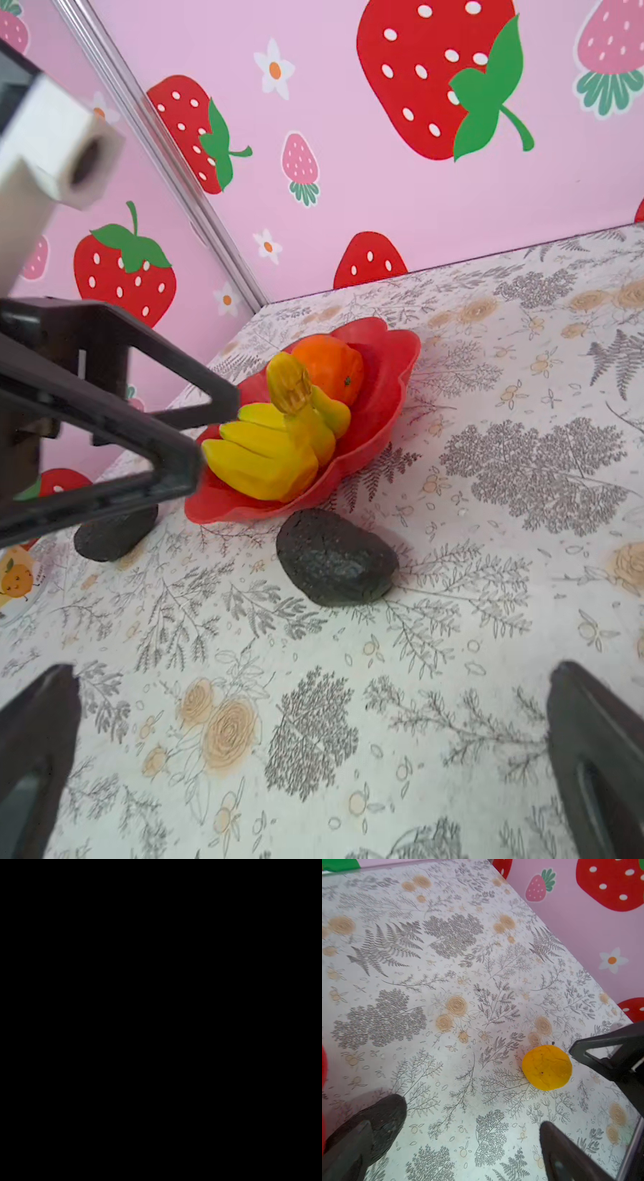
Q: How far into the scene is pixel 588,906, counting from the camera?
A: 501 millimeters
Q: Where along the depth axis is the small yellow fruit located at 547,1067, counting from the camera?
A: 284 millimeters
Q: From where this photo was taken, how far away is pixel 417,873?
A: 420 millimeters
